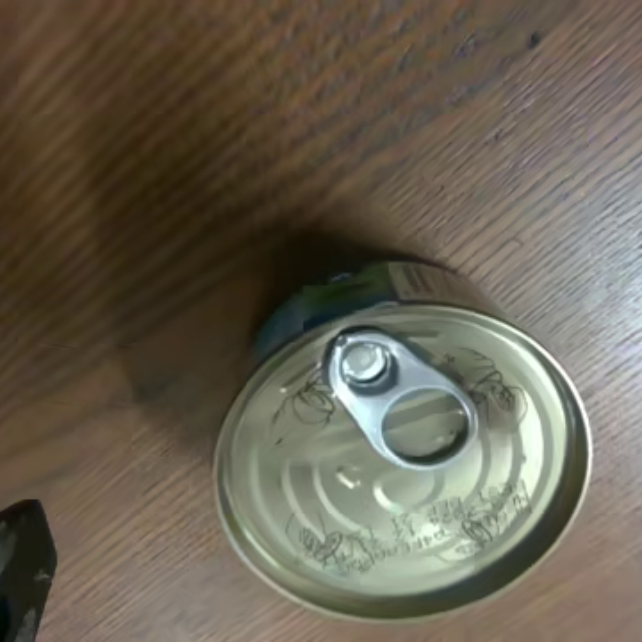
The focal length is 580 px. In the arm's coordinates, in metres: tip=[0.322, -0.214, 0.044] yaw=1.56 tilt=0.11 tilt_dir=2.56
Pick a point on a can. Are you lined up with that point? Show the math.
Can: at (402, 457)
Spot straight below the gripper: (348, 453)
Error right in the picture ≈ 0.011 m
Error up in the picture ≈ 0.000 m
Picture right, in the arm's axes = (cos(yaw), sin(yaw)) = (cos(1.56), sin(1.56)) = (0.011, 1.000)
Picture up, in the arm's axes = (-sin(yaw), cos(yaw)) = (-1.000, 0.011)
Move = error right * picture right + error up * picture up = 0.011 * (0.011, 1.000) + 0.000 * (-1.000, 0.011) = (0.000, 0.011) m
New position = tip + move = (0.322, -0.214) + (0.000, 0.011) = (0.322, -0.203) m
Length of the move = sqrt(0.000^2 + 0.011^2) = 0.011 m
Lined up (within 0.02 m)? 0.011 < 0.02, so yes
